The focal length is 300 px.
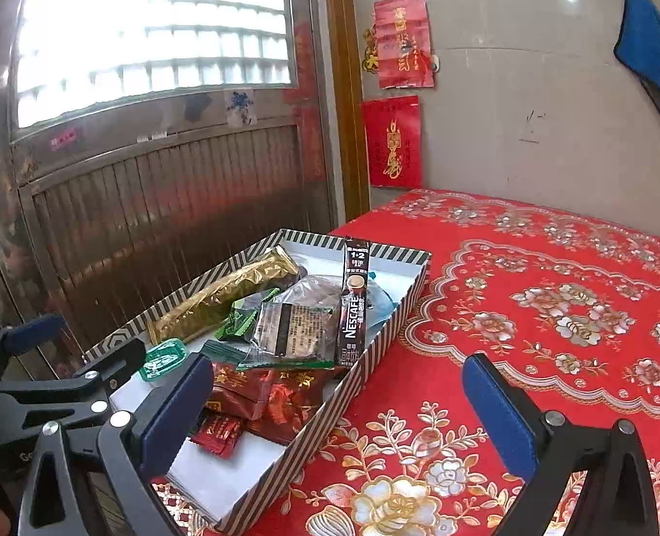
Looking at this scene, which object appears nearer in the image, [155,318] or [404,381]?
[404,381]

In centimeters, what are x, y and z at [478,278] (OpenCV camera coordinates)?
(18.4, 1.4, 33.8)

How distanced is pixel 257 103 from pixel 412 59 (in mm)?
425

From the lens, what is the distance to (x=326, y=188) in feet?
2.679

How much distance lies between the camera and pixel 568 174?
1.682 feet

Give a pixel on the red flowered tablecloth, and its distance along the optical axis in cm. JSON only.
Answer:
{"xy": [558, 328], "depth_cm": 23.6}

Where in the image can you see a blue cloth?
(645, 38)

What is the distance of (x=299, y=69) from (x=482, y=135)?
487 mm

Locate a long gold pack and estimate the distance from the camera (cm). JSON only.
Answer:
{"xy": [225, 297], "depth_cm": 29.2}

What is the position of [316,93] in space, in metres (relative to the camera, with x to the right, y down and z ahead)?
(-0.038, -0.462, 0.693)

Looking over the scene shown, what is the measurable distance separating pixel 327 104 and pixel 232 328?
26.65 inches

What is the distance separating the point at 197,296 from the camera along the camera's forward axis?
0.282m

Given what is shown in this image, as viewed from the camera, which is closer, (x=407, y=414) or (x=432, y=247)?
(x=407, y=414)

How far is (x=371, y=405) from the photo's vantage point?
0.203 meters

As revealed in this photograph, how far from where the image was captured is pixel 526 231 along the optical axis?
0.458 m

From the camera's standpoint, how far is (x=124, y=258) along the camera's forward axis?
1.399ft

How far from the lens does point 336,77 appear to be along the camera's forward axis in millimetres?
684

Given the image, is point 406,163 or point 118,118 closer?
point 118,118

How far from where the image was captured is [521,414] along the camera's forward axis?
0.064 m

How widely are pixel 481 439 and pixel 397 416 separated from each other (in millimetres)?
64

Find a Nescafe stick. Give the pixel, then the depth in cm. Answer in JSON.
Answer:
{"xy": [354, 304], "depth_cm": 25.9}
